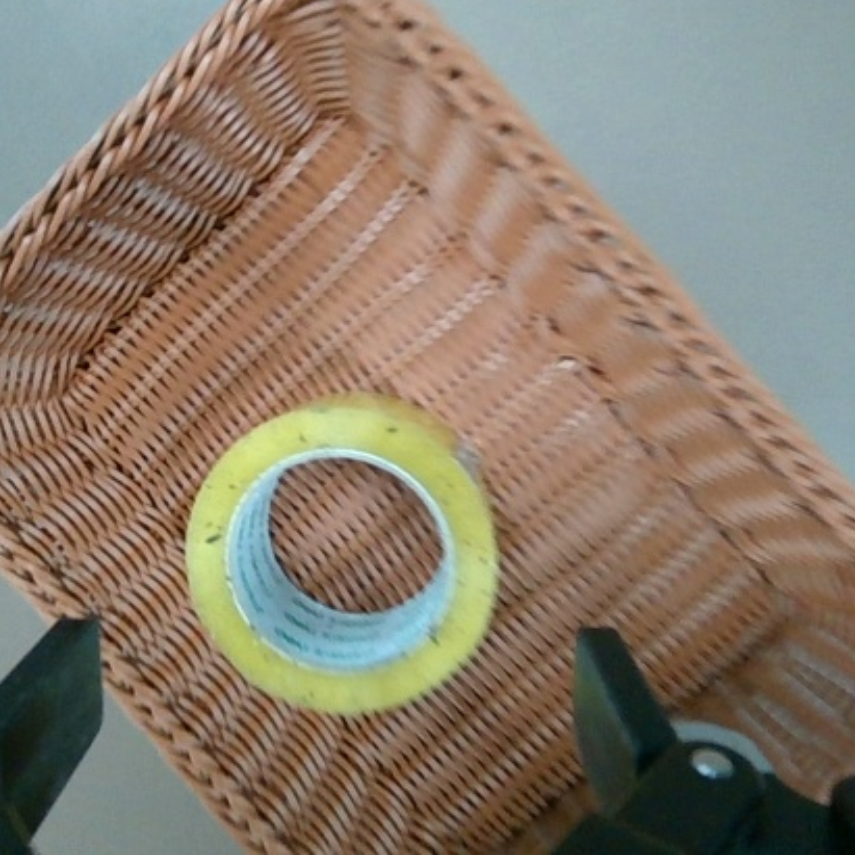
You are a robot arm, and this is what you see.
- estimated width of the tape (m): 0.113
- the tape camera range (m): 0.292
